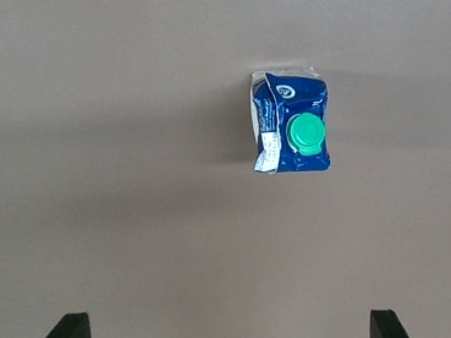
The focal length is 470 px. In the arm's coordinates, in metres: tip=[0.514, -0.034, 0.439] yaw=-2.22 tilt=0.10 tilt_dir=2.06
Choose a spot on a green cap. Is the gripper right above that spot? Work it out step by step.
Green cap: pixel (306, 131)
Spot straight below the gripper: (258, 157)
Offset right in the picture ≈ 0.041 m
Offset up in the picture ≈ 0.022 m
Picture right, in the arm's axes = (cos(yaw), sin(yaw)) = (cos(-2.22), sin(-2.22)) = (-0.605, -0.797)
Picture up, in the arm's axes = (-sin(yaw), cos(yaw)) = (0.797, -0.605)
Move = offset right × picture right + offset up × picture up = 0.041 × (-0.605, -0.797) + 0.022 × (0.797, -0.605) = (-0.007, -0.046) m
Goal = tip + move = (0.514, -0.034) + (-0.007, -0.046) = (0.507, -0.080) m
Length of the move = √((-0.007)² + (-0.046)²) = 0.047 m
Lined up (within 0.02 m)? 0.047 ≥ 0.02, so no
